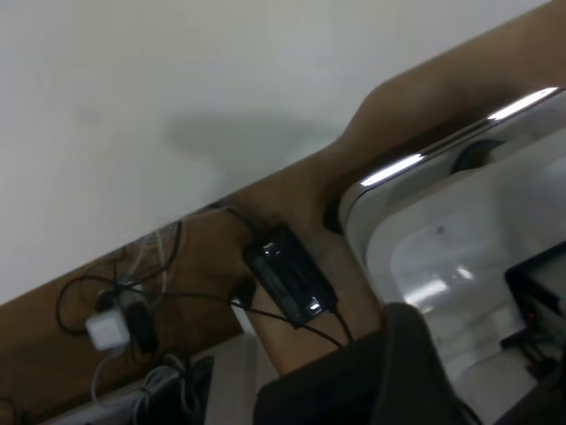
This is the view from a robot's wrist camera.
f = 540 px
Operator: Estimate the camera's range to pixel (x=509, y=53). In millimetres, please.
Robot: 473mm
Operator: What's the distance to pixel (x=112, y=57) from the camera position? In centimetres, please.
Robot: 40.5cm
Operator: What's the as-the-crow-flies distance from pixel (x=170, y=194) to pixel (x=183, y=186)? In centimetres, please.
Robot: 1.2cm
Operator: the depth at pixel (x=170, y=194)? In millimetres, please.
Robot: 431mm
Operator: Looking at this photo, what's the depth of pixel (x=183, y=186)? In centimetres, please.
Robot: 43.0cm
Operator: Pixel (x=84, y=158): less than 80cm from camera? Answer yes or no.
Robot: Yes
